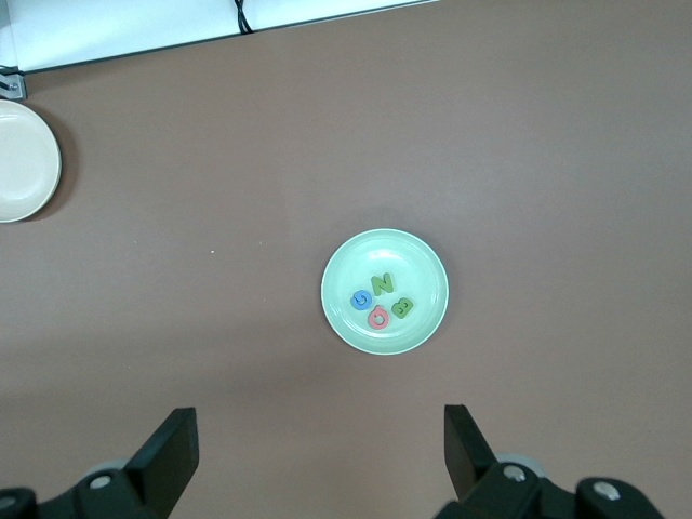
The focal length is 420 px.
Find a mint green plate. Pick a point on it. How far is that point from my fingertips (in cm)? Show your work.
Where the fingertips would meet: at (321, 413), depth ≈ 16.4 cm
Mint green plate: at (385, 287), depth ≈ 67.6 cm
Forward = object depth − fingertip depth = 67.6 − 16.4 = 51.2 cm
Right of the fingertips ≈ 7.0 cm
Down from the fingertips ≈ -1.8 cm
Straight-line distance = √(forward² + right² + down²) = √(51.2² + 7.0² + (-1.8)²) = 51.7 cm
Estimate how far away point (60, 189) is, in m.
0.70
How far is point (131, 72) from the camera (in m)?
0.69
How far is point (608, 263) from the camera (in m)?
0.66
